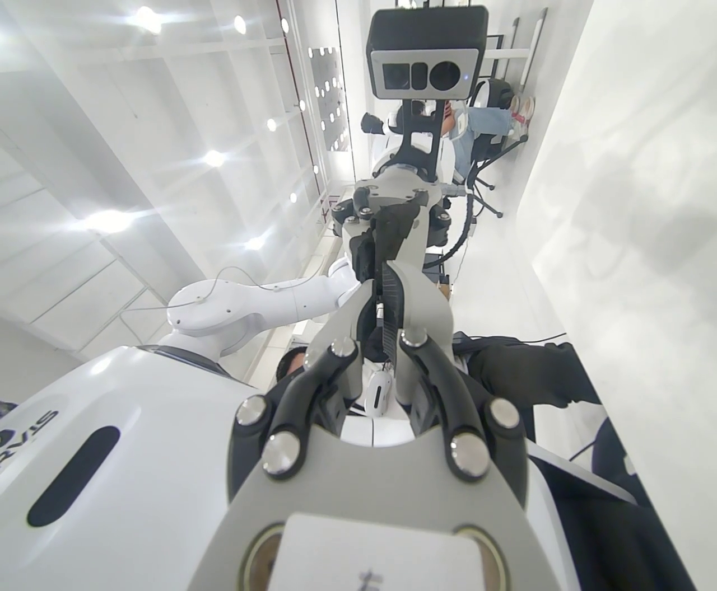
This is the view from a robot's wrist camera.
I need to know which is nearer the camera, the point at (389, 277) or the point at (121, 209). The point at (389, 277).
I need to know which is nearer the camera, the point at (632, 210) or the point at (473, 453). The point at (473, 453).
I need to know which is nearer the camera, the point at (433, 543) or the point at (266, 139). The point at (433, 543).
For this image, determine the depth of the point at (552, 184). Approx. 0.353 m.
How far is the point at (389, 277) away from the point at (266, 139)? Approx. 5.271 m.
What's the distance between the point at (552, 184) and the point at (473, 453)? Approx. 0.409 m.
